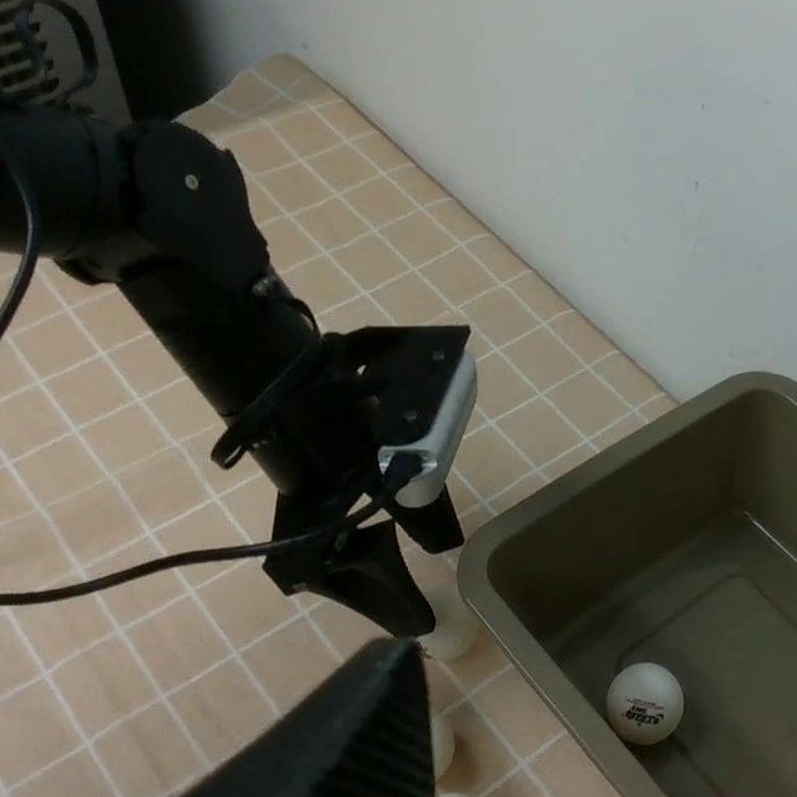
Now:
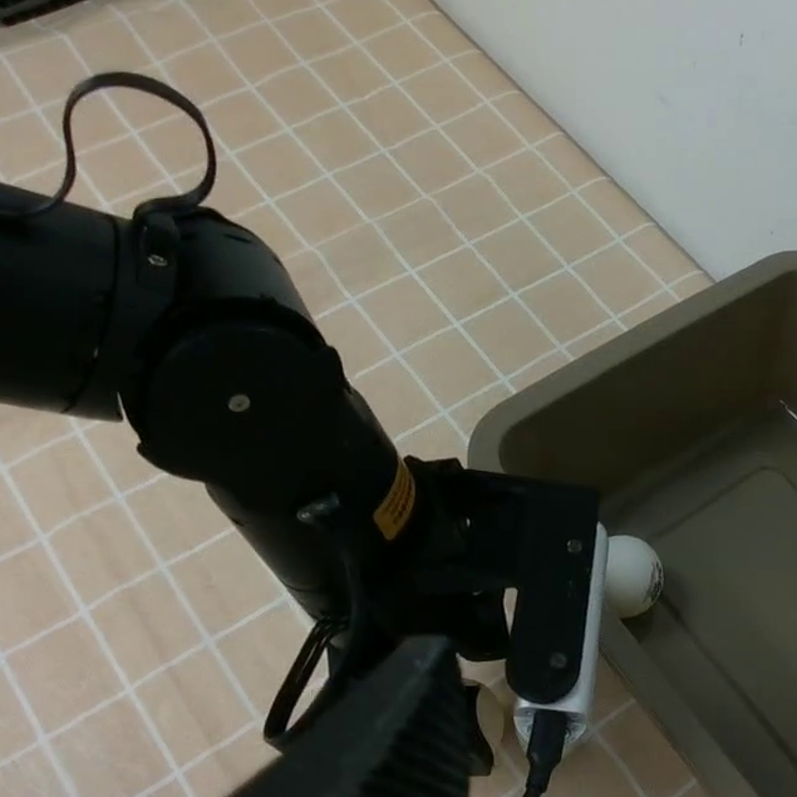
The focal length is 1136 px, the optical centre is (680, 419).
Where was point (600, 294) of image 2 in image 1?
[572, 418]
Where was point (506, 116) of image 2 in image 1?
[478, 257]
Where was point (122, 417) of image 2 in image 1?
moved
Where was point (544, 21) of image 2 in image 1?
[512, 172]
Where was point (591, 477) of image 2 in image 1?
[570, 595]
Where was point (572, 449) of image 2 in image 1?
[553, 564]
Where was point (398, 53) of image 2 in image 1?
[376, 203]
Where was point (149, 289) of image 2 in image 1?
moved
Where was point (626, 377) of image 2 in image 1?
[601, 493]
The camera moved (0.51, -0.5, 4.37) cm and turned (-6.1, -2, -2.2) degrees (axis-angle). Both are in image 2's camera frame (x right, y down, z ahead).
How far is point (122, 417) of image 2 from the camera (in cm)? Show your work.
In image 1: it moved, so can't triangulate
Depth ~ 30.9 cm
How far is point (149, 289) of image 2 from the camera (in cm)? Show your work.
In image 1: it moved, so can't triangulate
Depth ~ 30.2 cm
